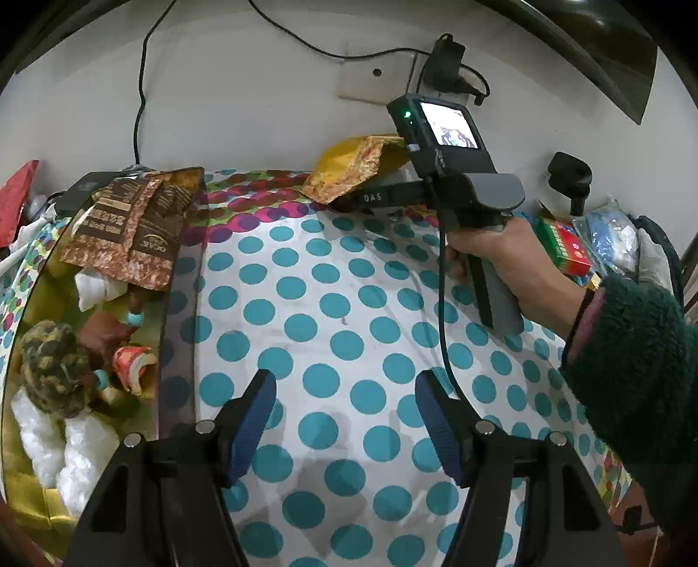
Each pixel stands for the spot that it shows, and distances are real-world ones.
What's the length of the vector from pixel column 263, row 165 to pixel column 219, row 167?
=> 69 millimeters
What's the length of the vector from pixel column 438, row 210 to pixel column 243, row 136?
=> 287 millimeters
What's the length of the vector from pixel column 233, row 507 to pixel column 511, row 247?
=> 254 millimeters
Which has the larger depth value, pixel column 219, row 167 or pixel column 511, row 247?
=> pixel column 219, row 167
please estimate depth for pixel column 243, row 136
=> 300 millimeters
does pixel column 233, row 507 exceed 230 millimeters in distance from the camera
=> no
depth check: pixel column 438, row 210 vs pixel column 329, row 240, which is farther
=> pixel column 329, row 240
